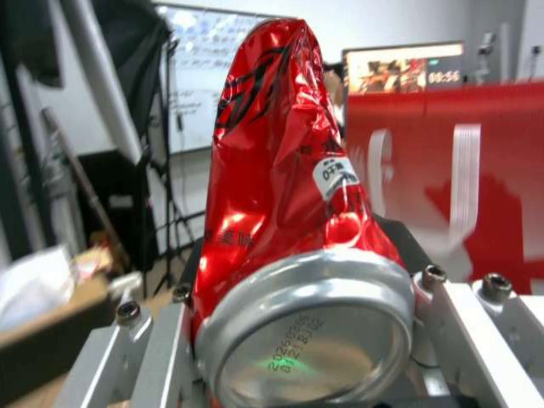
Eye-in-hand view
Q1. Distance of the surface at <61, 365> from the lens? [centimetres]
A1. 43.6cm.

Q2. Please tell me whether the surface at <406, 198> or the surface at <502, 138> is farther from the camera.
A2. The surface at <406, 198>.

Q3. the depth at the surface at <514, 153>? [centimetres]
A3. 27.5cm.

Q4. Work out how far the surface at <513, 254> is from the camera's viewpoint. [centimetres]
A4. 29.3cm.

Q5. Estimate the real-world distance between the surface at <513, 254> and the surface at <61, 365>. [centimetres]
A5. 62.0cm.

